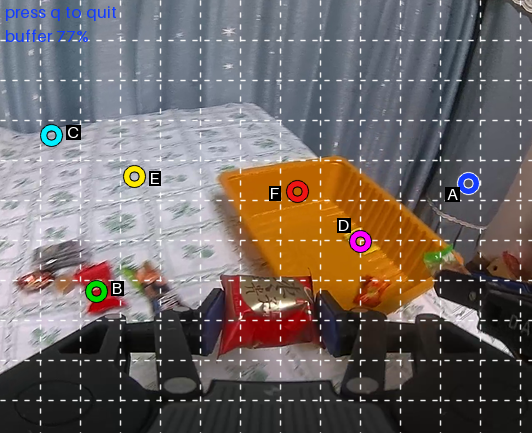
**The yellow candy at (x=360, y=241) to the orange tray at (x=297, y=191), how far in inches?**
5.0 inches

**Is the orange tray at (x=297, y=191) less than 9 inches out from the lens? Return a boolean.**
false

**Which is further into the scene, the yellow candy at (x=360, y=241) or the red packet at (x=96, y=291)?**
the yellow candy

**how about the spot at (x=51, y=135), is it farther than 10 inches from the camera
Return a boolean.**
true

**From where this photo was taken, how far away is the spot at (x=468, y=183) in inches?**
43.3 inches

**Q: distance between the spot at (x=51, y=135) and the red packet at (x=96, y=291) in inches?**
22.7 inches

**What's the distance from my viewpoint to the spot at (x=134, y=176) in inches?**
20.1 inches

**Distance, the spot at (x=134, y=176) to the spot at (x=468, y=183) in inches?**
48.2 inches

